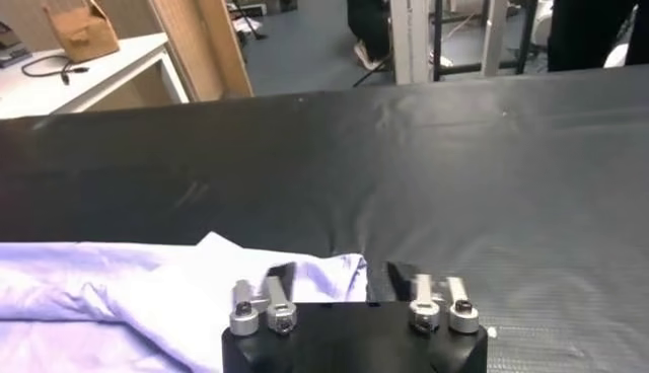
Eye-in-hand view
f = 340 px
Q: How far is the spot at 97,67 from where the picture was taken?
A: 0.983 m.
Q: Estimate how far from the lens the spot at 598,89 is.
A: 0.409 m.
Q: is the spot at 89,38 more distant from the lens than the spot at 185,180
Yes or no?
A: Yes.
Q: I'd like to know the distance between the spot at 185,180 and the spot at 97,67.
A: 0.832 m.
Q: Work out how far the spot at 538,27 is from the camera's viewpoint.
A: 2.054 m.
Q: Checking: how far is the spot at 272,188 from my camera right now?
A: 0.378 m.
